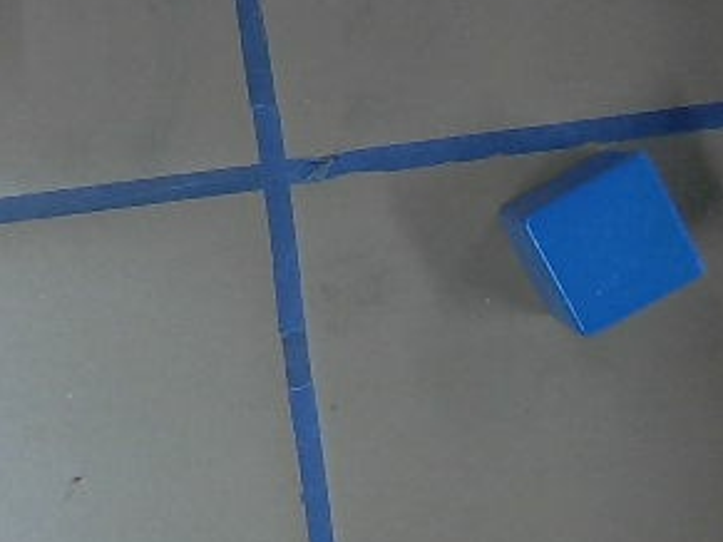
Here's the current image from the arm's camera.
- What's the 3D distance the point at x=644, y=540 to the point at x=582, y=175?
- 15.8 cm.
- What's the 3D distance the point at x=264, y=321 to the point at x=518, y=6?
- 15.5 cm.
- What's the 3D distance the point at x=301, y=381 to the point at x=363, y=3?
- 14.8 cm.
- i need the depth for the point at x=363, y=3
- 44.2 cm.
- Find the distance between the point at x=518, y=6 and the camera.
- 44.6 cm.
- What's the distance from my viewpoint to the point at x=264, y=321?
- 45.3 cm.
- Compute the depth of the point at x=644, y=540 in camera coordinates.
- 47.3 cm.
